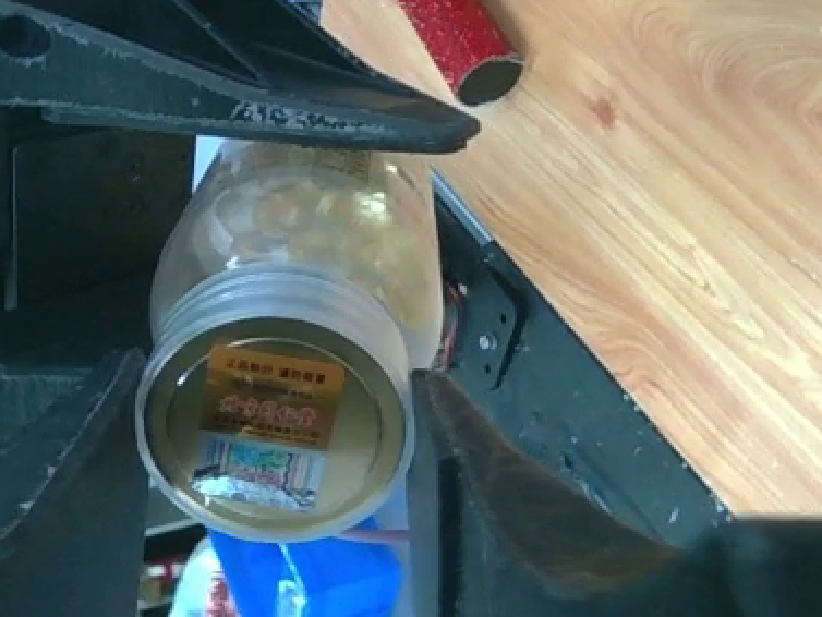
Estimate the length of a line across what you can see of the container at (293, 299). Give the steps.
Real size: about 6.6 cm
Edge pixels: (264, 539), (319, 150)
Size in the image = sqrt((319 - 264)^2 + (539 - 150)^2) = 393 px
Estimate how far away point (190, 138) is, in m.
0.226
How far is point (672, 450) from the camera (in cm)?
44.2
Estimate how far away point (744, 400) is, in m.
0.397
